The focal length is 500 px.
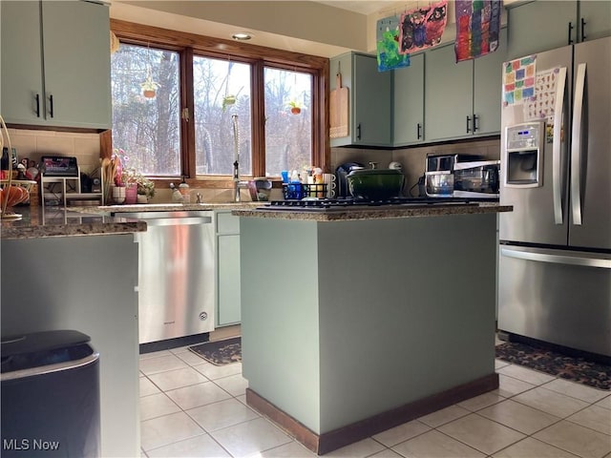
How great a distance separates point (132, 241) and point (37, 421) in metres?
0.54

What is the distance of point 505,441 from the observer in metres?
2.03

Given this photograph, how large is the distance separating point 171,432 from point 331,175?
2946 millimetres

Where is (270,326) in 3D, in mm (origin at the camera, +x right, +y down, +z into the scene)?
(-156, 439, 2246)

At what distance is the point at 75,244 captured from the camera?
4.73 ft

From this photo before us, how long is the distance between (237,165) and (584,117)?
2.48m

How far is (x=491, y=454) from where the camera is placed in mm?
1926

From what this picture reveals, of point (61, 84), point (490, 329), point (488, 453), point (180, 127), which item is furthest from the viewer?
point (180, 127)

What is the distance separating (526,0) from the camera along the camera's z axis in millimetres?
3275

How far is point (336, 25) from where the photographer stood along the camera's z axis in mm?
4277

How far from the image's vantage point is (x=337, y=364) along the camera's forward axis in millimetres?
2012

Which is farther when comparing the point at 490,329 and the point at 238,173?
the point at 238,173

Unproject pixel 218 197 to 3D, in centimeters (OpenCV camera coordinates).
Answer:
(-72, -26, 413)

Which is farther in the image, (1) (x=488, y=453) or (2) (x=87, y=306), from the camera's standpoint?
(1) (x=488, y=453)

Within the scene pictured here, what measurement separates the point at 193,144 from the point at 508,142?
7.68ft

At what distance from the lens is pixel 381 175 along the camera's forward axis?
2.35 m

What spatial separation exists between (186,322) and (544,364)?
7.39 feet

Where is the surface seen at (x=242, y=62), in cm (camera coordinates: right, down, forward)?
(-53, -142, 427)

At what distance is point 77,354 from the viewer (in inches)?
48.2

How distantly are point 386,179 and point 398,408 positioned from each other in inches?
40.9

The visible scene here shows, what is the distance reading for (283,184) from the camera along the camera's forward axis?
446cm

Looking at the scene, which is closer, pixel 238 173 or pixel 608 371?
pixel 608 371

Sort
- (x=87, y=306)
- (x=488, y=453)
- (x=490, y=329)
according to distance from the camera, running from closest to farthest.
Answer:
1. (x=87, y=306)
2. (x=488, y=453)
3. (x=490, y=329)
